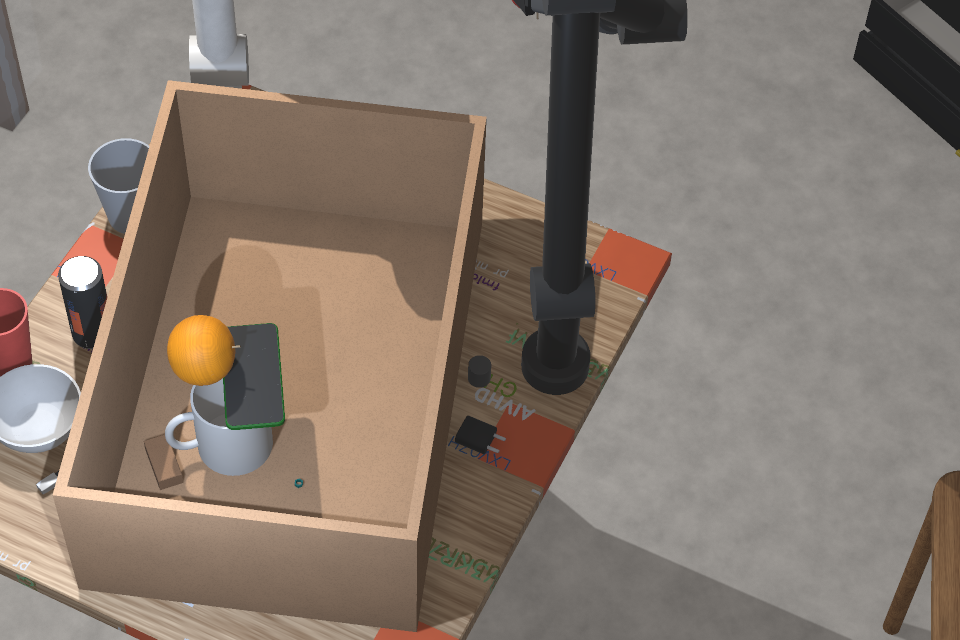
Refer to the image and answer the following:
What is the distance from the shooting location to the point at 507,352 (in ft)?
8.943

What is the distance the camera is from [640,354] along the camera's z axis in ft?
12.449

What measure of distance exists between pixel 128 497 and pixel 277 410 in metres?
0.252

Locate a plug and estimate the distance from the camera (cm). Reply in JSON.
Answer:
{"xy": [47, 483], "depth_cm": 259.0}

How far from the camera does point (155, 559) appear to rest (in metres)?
2.434

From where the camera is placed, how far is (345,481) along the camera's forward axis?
2.609 m

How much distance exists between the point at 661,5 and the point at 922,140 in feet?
5.951

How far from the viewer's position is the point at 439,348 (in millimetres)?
2462

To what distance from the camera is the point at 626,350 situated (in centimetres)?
379.9

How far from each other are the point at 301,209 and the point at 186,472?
421mm

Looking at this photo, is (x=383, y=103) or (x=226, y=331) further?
(x=383, y=103)

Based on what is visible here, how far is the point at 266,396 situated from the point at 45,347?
1.140 feet

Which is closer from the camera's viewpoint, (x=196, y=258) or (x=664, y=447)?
(x=196, y=258)

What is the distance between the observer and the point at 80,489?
92.33 inches

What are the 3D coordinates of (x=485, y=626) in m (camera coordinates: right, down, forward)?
(0.009, 0.496, 3.486)

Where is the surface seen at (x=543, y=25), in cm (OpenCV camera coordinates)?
(12.5, -57.9, 423.1)

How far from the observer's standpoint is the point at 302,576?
7.947ft

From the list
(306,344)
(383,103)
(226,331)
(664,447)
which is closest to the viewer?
(226,331)
